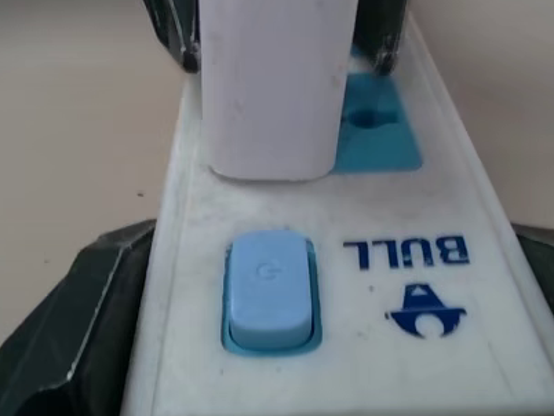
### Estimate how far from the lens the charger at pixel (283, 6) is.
Somewhere near 7.3 cm.

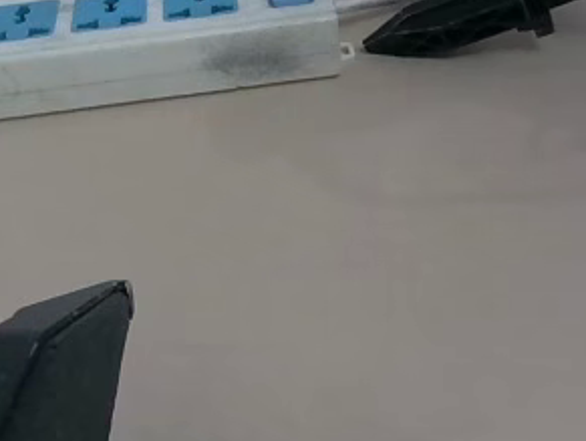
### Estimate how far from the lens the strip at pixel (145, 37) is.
Somewhere near 35.2 cm.

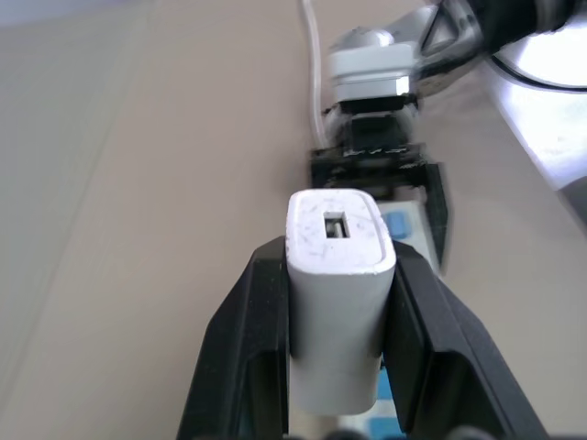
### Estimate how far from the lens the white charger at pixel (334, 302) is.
Somewhere near 7.1 cm.

